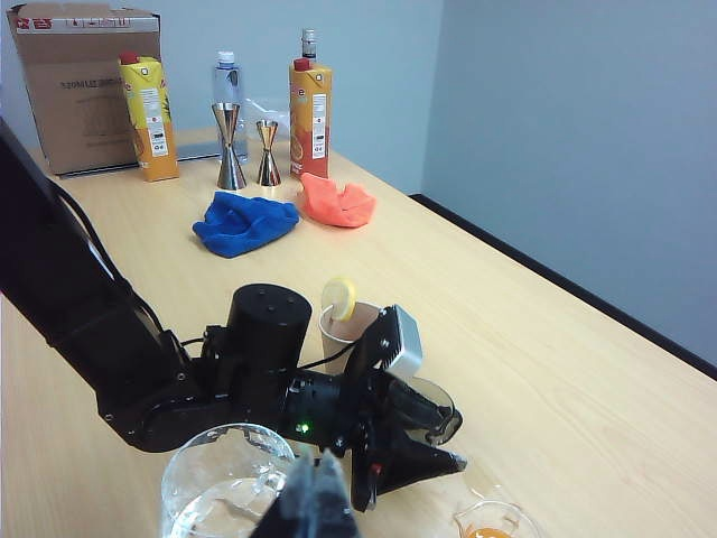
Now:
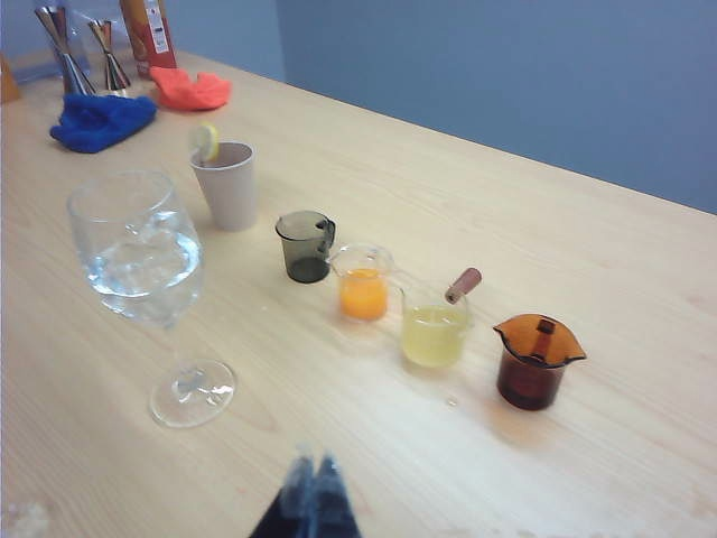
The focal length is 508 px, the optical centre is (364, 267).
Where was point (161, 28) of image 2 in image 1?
[323, 136]
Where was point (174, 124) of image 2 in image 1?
[312, 239]
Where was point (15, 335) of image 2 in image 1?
[86, 490]
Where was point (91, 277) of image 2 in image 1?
out of view
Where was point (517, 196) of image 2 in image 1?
[703, 442]
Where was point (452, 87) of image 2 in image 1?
[598, 219]
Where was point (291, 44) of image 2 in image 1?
[436, 143]
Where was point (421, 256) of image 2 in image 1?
[572, 511]
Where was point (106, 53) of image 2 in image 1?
[266, 150]
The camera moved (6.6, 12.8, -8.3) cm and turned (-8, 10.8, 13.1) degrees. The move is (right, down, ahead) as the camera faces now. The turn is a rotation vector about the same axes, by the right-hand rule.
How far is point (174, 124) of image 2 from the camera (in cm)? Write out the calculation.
In image 1: (312, 239)
Lens distortion: small
With the camera's turn undone = (312, 239) rotated by (8, -10.8, -13.1) degrees = (197, 189)
Shift in y = 189 - 124 = 65 px
Pixels from centre = 189 - 267 = -78 px
Depth = (focal length · move down - pixels from centre · move ahead) / shift = (508 · 12.8 - (-78) · (-8.3)) / 65 = (6502.4 - 647.4) / 65 = 5855 / 65 = 90.1 cm
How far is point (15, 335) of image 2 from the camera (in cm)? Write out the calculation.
In image 1: (86, 490)
Lens distortion: small
With the camera's turn undone = (86, 490) rotated by (8, -10.8, -13.1) degrees = (26, 501)
Shift in y = 501 - 335 = 166 px
Pixels from centre = 501 - 267 = 234 px
Depth = (focal length · move down - pixels from centre · move ahead) / shift = (508 · 12.8 - 234 · (-8.3)) / 166 = (6502.4 - (-1942.2)) / 166 = 8444.6 / 166 = 50.9 cm
